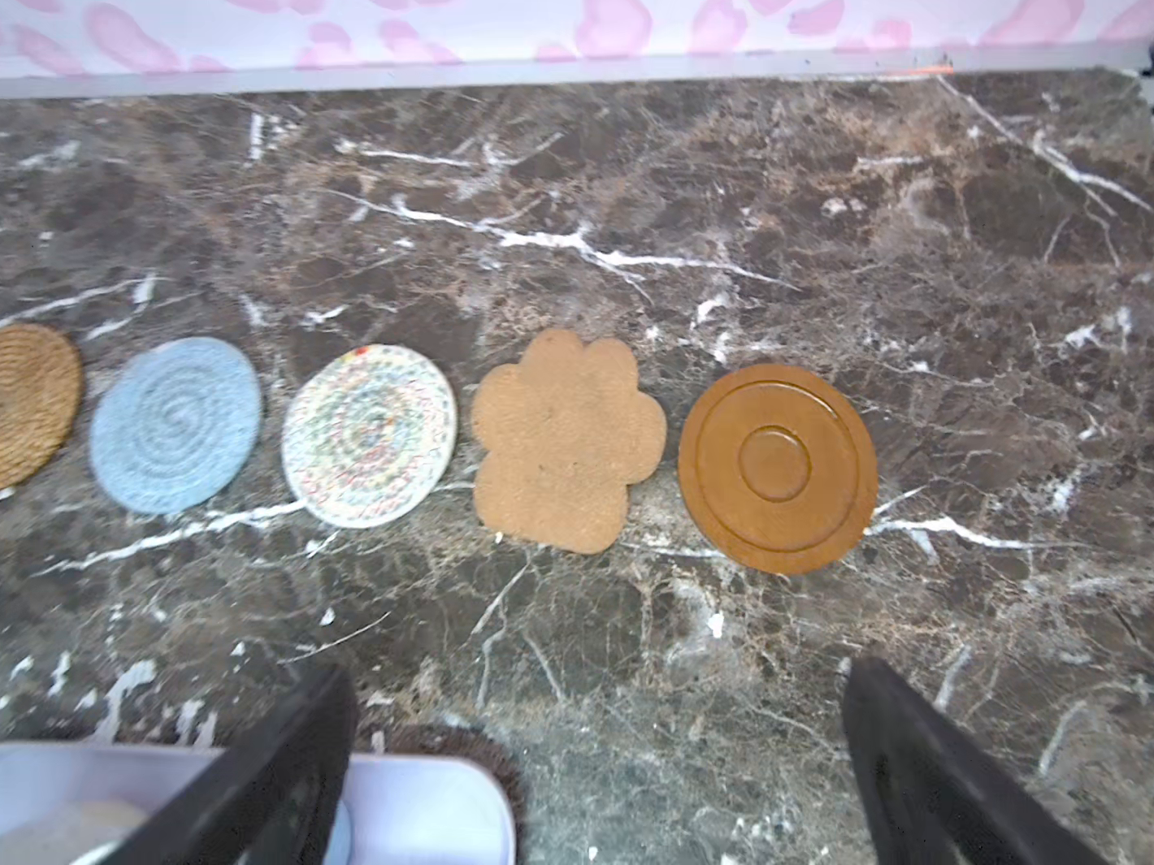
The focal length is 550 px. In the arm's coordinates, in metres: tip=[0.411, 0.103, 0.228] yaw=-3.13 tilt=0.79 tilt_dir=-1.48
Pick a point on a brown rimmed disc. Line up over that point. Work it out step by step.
Brown rimmed disc: at (778, 467)
Going straight down, the gripper lands at: (623, 607)
Error right in the image ≈ 0.089 m
Error up in the image ≈ 0.069 m
Image right, in the arm's axes = (cos(yaw), sin(yaw)) = (cos(-3.13), sin(-3.13)) = (-1.000, -0.012)
Image up, in the arm's axes = (-sin(yaw), cos(yaw)) = (0.012, -1.000)
Move = error right × image right + error up × image up = 0.089 × (-1.000, -0.012) + 0.069 × (0.012, -1.000) = (-0.088, -0.070) m
New position = tip + move = (0.411, 0.103) + (-0.088, -0.070) = (0.323, 0.033) m
Length of the move = √((-0.088)² + (-0.070)²) = 0.112 m
Lined up before moving (within 0.02 m)? 0.112 ≥ 0.02, so no
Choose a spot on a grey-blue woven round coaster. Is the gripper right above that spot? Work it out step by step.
Grey-blue woven round coaster: at (176, 420)
Going straight down, the gripper lands at: (623, 607)
Error right in the image ≈ -0.276 m
Error up in the image ≈ 0.103 m
Image right, in the arm's axes = (cos(yaw), sin(yaw)) = (cos(-3.13), sin(-3.13)) = (-1.000, -0.012)
Image up, in the arm's axes = (-sin(yaw), cos(yaw)) = (0.012, -1.000)
Move = error right × image right + error up × image up = -0.276 × (-1.000, -0.012) + 0.103 × (0.012, -1.000) = (0.277, -0.100) m
New position = tip + move = (0.411, 0.103) + (0.277, -0.100) = (0.688, 0.003) m
Length of the move = √(0.277² + (-0.100)²) = 0.294 m
Lined up (within 0.02 m)? 0.294 ≥ 0.02, so no
